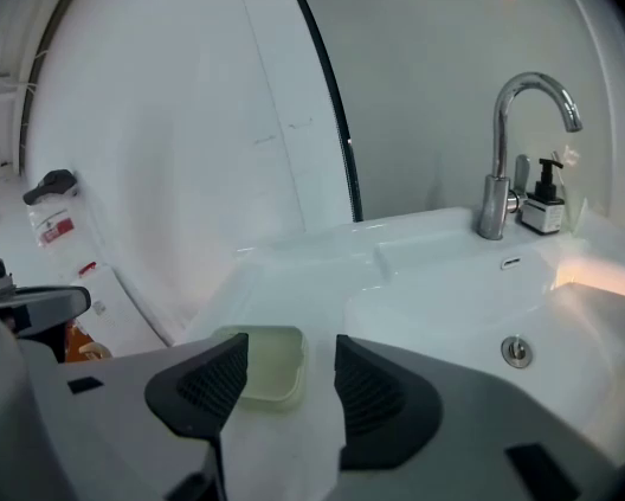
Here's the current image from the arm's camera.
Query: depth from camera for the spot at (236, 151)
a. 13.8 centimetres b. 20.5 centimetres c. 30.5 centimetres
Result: c
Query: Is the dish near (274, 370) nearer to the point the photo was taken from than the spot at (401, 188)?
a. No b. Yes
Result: b
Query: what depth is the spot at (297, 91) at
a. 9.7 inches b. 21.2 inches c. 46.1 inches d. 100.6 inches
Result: a
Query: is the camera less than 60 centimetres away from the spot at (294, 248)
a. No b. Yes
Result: b
